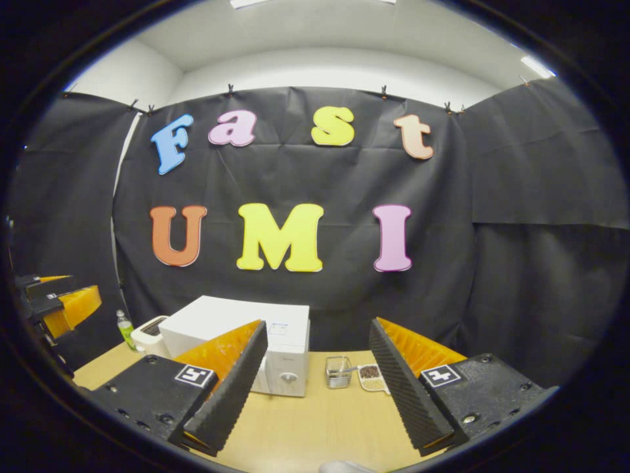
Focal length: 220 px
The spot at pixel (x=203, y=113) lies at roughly 72 cm from the camera.
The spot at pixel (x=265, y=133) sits 78 cm from the camera.
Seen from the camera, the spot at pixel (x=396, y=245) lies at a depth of 79 cm.
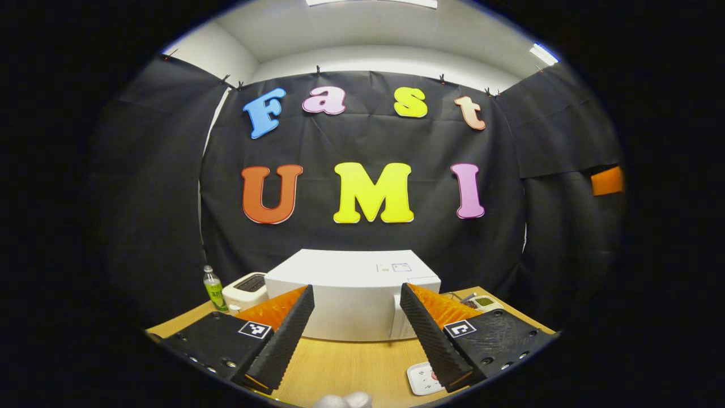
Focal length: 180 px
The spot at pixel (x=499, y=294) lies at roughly 64 cm from the camera.
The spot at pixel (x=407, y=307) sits 12 cm from the camera.
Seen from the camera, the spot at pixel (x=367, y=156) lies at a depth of 74 cm.
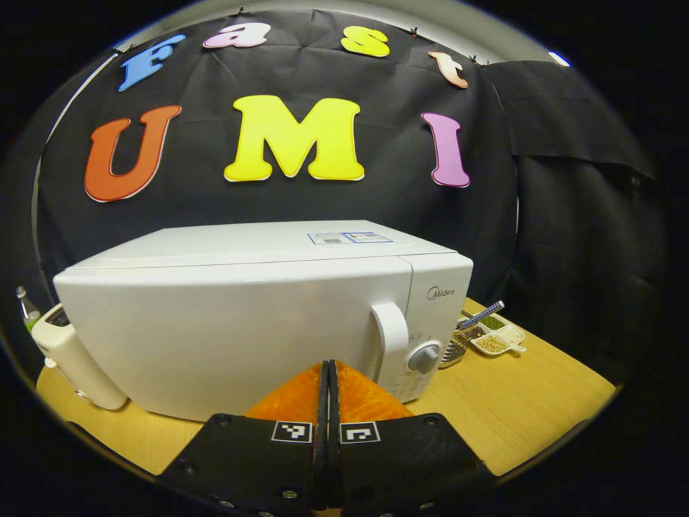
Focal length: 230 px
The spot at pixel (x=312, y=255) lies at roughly 17 cm from the camera.
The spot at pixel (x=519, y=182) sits 67 cm from the camera.
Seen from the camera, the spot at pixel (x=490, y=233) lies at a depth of 69 cm.
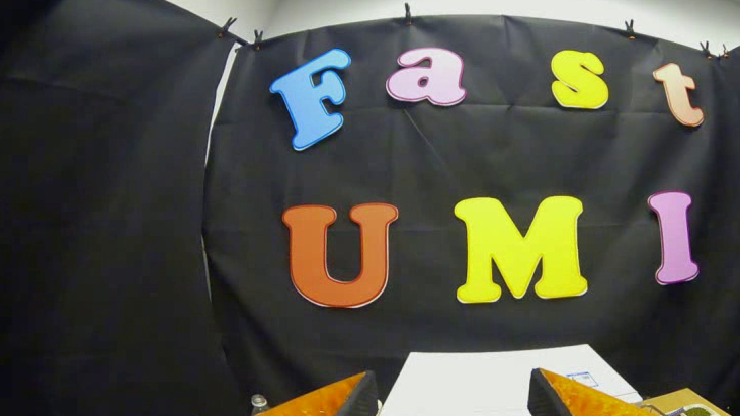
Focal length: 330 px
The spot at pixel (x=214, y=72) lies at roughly 84 cm from the camera.
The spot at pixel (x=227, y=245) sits 81 cm from the camera.
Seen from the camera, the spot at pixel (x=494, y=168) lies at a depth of 73 cm.
